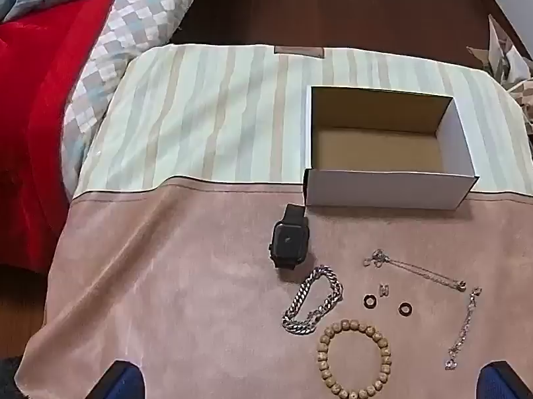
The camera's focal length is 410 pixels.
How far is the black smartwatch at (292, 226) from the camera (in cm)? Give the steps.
Physical size ≈ 6.6 cm
Edges: (285, 268), (296, 204)
Size in the image = sqrt((296 - 285)^2 + (268 - 204)^2) = 65 px
Distance from the camera = focal length * physical size / size in the image = 410 * 6.6 / 65 = 41.6 cm
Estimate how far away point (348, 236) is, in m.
0.438
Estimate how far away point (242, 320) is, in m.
0.392
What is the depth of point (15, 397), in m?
0.317
